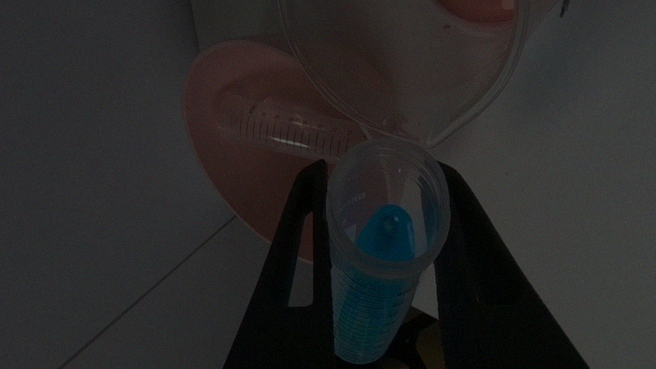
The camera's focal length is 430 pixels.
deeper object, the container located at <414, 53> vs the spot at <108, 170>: the spot at <108, 170>
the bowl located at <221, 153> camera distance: 30.3 cm
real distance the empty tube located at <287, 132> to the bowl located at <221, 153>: 6.3 cm
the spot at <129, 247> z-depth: 36.6 cm
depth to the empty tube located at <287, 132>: 26.7 cm
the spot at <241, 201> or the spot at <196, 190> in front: the spot at <241, 201>
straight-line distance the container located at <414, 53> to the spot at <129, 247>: 27.9 cm
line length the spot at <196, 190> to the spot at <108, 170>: 10.0 cm
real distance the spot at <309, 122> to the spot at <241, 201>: 8.5 cm
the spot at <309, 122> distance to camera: 26.5 cm
